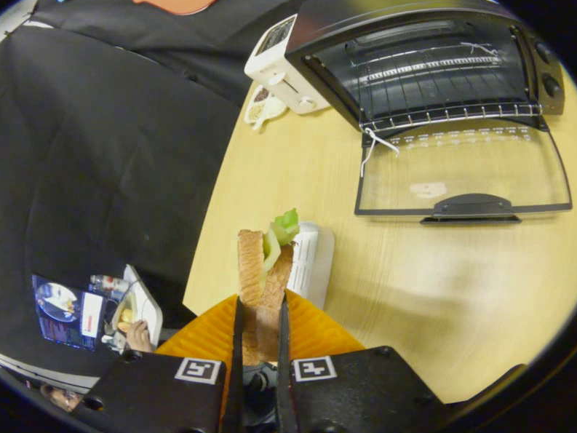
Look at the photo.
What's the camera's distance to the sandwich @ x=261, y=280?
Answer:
13 cm
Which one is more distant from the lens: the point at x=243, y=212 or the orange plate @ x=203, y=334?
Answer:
the point at x=243, y=212
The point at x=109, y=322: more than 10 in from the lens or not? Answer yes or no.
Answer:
yes
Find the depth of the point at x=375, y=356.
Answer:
7 cm
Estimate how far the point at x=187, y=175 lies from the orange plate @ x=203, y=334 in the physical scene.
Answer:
88 cm
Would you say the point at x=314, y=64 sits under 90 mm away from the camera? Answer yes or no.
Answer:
no
